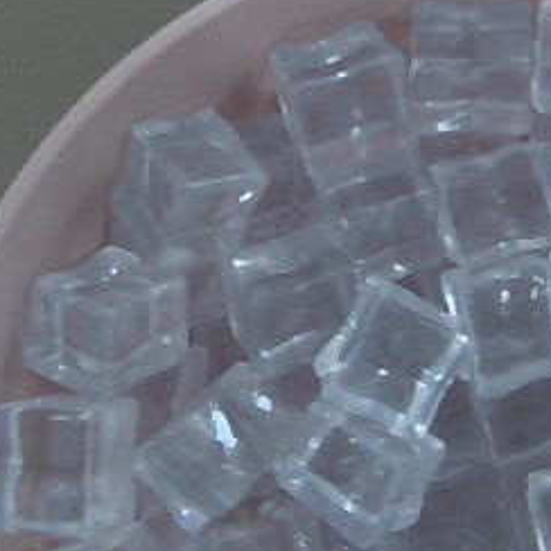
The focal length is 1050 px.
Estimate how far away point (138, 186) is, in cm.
20.0
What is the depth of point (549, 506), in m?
0.202
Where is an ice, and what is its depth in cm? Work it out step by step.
Location: (59, 448)
Endpoints: (60, 536), (63, 396)
Apparent size = √((63 − 60)² + (536 − 396)²) = 140 px
Physical size ≈ 2.5 cm
Distance = focal length × physical size / apparent size = 1050 × 2.5 / 140 = 18.8 cm
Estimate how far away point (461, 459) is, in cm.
21.6
